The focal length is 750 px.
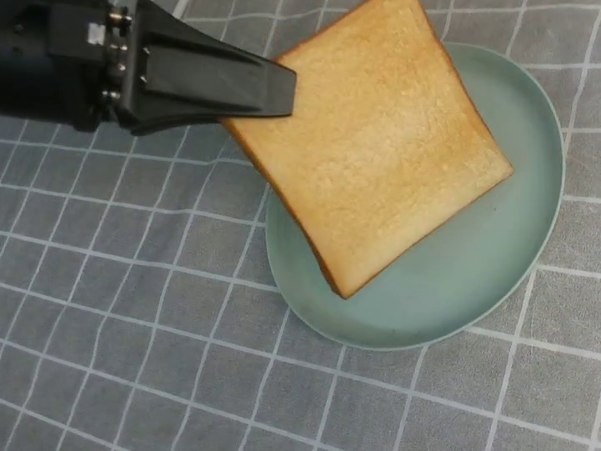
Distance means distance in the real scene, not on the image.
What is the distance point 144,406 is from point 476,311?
236 mm

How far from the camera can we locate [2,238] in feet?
2.185

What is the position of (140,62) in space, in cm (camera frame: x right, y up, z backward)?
(-6.5, 6.7, -32.4)

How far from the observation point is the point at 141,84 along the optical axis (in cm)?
32.6

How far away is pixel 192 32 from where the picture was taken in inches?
13.04

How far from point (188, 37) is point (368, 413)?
0.694ft

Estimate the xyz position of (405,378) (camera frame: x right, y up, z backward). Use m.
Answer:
(0.056, -0.082, -0.398)

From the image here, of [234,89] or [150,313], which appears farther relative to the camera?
[150,313]

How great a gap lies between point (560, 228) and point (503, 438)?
0.364ft

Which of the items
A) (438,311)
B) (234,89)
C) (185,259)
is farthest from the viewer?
(185,259)

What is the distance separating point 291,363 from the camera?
44.6 centimetres

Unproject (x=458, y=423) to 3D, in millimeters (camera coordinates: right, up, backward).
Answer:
(78, -99, -371)

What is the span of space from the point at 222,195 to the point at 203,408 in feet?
0.471

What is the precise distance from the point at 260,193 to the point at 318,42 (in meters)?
0.167

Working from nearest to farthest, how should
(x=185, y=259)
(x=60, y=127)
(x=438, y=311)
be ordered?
1. (x=438, y=311)
2. (x=185, y=259)
3. (x=60, y=127)

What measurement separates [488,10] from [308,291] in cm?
20.5

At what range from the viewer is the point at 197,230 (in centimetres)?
53.2

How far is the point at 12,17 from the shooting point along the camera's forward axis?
29.4 centimetres

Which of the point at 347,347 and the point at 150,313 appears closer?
the point at 347,347

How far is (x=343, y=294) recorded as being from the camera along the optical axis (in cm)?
38.0

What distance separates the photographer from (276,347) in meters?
0.458

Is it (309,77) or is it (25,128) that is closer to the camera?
(309,77)

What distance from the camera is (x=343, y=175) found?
37.2 cm
